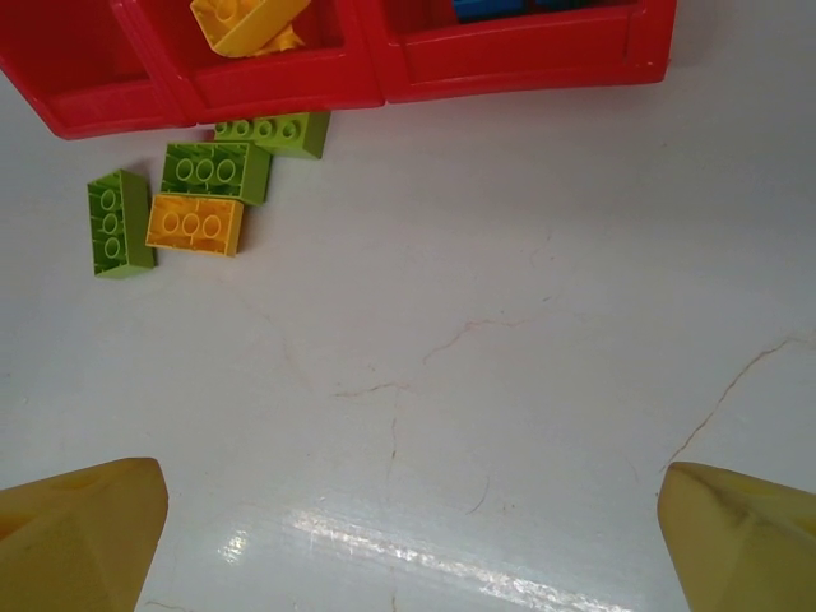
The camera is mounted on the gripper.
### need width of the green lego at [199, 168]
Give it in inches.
1.2 in or so.

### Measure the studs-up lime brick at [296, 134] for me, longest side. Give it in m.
0.064 m.

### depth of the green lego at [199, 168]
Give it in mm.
I'd say 290 mm.

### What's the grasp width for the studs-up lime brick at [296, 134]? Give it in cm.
I'd say 2.0 cm.

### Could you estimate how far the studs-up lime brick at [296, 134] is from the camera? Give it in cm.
About 26.4 cm from the camera.

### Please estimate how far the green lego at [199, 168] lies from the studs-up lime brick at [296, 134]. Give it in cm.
Roughly 6.8 cm in a straight line.

